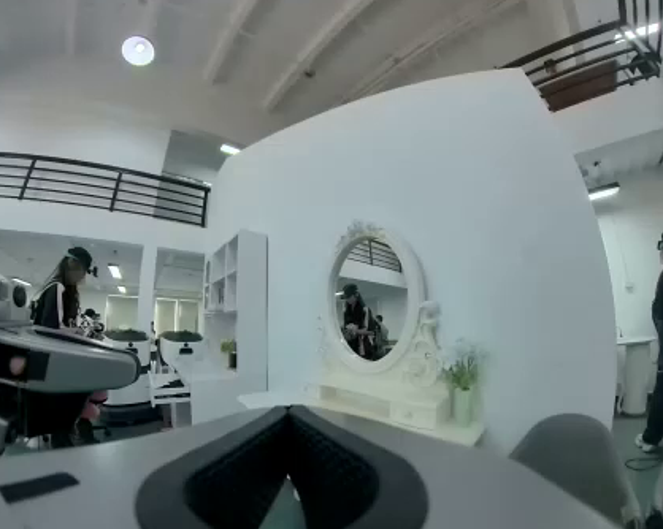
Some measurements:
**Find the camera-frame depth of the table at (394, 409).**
77.5 cm

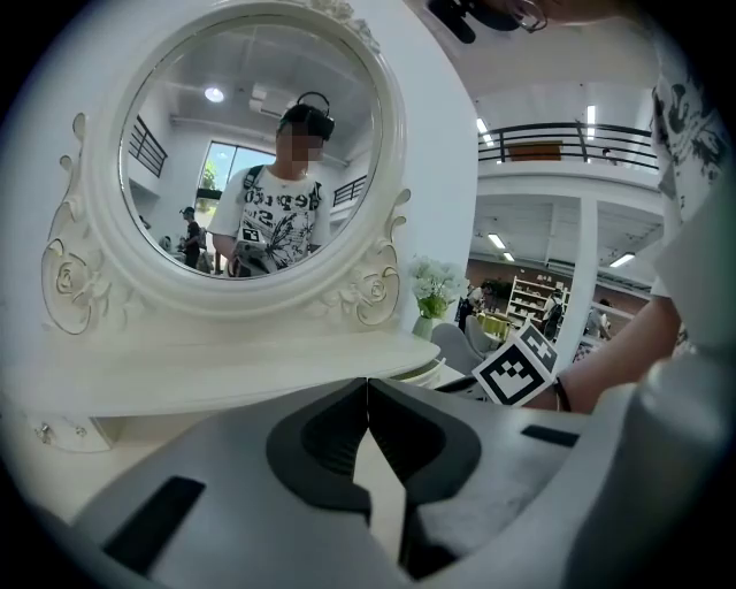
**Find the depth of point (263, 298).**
22.1 cm

